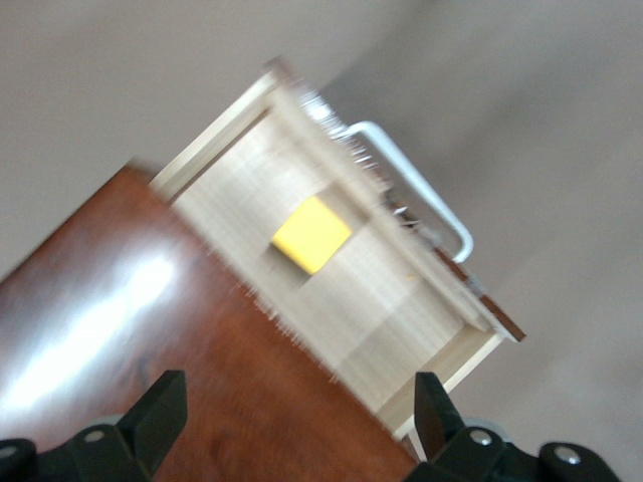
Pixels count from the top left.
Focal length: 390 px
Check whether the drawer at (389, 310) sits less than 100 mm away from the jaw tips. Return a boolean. False
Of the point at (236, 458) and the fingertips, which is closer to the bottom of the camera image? The point at (236, 458)
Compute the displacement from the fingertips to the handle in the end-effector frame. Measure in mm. right 58, up 151 and forward 224
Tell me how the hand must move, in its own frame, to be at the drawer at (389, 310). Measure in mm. right 80, down 31 and forward 257
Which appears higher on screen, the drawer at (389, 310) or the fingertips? The drawer at (389, 310)
